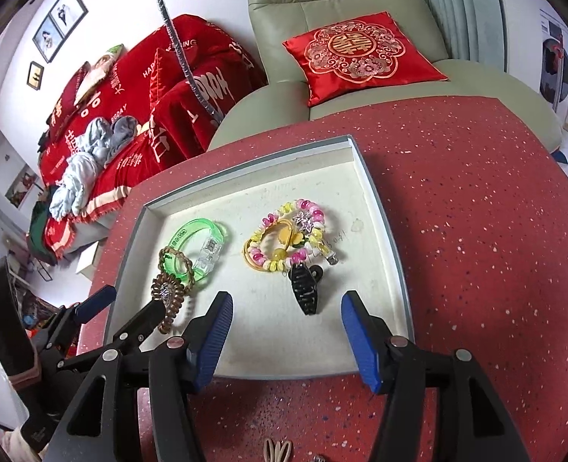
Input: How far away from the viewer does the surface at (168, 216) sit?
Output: 31.3 cm
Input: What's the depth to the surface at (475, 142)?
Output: 20.1 cm
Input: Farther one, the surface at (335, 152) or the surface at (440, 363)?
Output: The surface at (335, 152)
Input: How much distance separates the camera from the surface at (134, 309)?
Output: 23.5 cm
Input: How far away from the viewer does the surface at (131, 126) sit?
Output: 109.2 cm
